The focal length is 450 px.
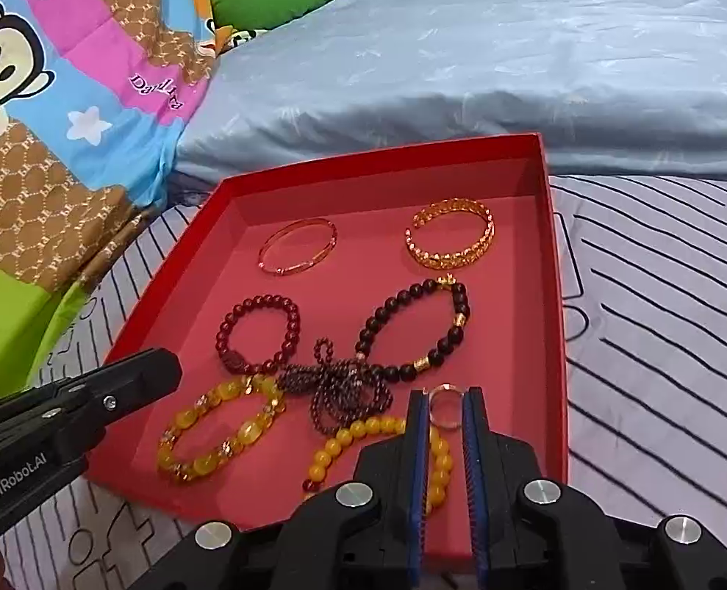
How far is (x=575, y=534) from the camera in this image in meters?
0.06

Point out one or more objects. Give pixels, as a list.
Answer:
- small gold ring (445, 406)

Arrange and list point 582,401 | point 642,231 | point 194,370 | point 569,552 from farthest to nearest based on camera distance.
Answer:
point 194,370 > point 642,231 > point 582,401 > point 569,552

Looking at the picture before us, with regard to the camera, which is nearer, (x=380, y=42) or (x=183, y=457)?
(x=183, y=457)

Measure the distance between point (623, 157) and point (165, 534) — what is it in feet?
1.42

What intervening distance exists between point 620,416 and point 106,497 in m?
0.29

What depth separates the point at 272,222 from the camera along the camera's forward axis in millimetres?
361

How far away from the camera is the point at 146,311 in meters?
0.27

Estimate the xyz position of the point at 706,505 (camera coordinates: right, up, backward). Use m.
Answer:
(0.131, -0.086, -0.127)

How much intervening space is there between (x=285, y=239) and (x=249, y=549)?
0.28m

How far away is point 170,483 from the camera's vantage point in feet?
0.73

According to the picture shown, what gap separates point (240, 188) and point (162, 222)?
0.495 feet

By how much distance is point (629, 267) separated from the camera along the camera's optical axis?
0.22 meters

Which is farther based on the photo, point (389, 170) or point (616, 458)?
point (389, 170)

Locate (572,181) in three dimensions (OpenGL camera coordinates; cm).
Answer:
(14.3, 8.0, -28.6)

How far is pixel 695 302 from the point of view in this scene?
0.625 feet

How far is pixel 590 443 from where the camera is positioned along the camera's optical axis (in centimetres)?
16.7

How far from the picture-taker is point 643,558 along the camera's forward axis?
58 millimetres
